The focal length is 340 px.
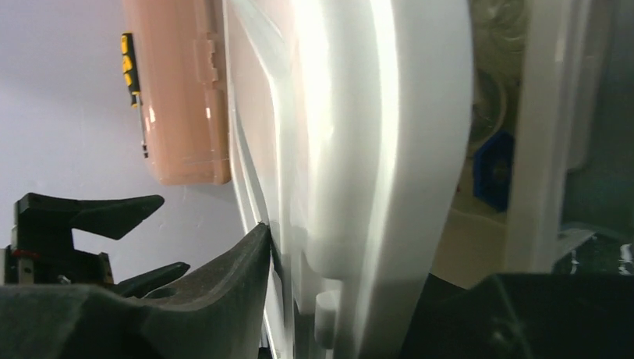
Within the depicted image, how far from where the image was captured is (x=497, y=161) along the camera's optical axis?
23.8 cm

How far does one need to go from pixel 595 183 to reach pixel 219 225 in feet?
2.605

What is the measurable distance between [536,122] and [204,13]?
1.879 feet

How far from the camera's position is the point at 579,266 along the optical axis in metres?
0.233

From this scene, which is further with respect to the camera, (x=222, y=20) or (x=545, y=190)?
(x=222, y=20)

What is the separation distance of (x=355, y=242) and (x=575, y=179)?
10.4cm

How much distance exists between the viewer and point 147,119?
0.564 m

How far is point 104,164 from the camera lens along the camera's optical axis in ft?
2.282

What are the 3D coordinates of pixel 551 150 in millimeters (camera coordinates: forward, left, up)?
(111, -77, 10)

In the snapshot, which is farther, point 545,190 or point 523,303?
point 545,190

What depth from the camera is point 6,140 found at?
2.015 feet

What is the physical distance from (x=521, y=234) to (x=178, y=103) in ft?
1.813

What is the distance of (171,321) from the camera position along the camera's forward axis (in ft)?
0.152

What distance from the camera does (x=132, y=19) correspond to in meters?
0.545

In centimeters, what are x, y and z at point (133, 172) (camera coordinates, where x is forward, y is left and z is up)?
(72.5, 39.8, 1.4)

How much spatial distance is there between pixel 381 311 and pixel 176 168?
1.842ft

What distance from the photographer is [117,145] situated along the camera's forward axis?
0.705 metres

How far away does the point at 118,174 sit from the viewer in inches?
27.96

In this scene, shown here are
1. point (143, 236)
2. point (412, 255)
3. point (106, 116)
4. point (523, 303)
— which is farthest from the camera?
point (143, 236)

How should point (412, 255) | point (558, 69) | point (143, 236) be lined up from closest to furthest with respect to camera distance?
point (412, 255) < point (558, 69) < point (143, 236)

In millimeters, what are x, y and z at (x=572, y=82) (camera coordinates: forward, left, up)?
(108, -81, 31)

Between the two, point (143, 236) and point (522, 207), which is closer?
point (522, 207)

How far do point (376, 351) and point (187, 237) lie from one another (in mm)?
798
